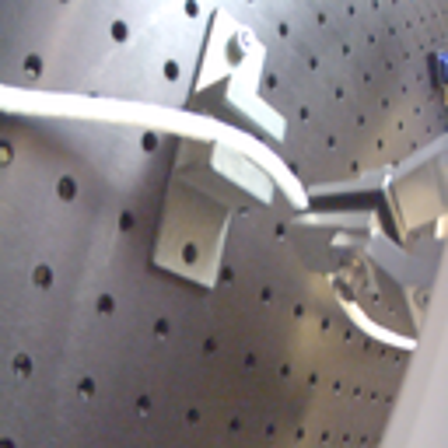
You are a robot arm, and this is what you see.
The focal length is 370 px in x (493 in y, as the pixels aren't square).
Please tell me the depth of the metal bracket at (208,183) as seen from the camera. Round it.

The depth is 14cm.

